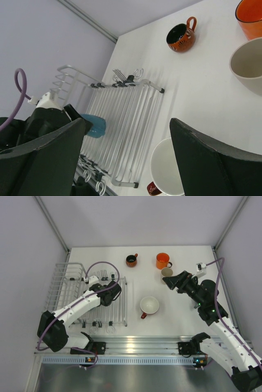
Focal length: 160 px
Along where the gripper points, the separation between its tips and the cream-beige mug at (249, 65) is 0.167 m.
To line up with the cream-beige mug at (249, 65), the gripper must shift right.
